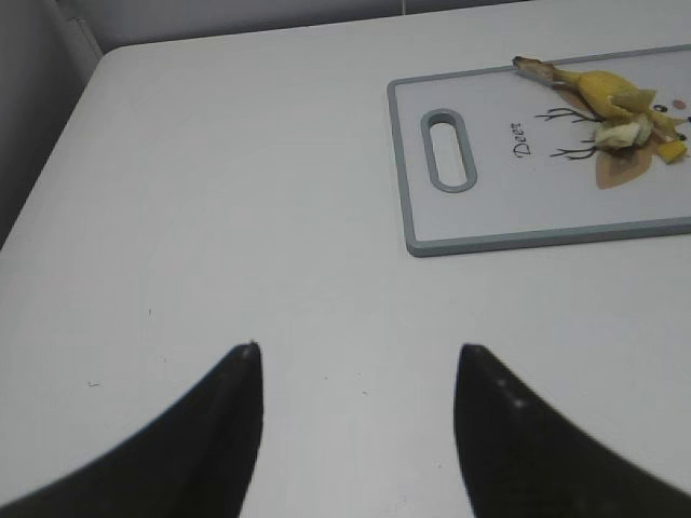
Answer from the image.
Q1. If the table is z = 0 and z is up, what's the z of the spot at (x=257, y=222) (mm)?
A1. about 0 millimeters

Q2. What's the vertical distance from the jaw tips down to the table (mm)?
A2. about 219 millimeters

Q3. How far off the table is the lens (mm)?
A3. about 333 millimeters

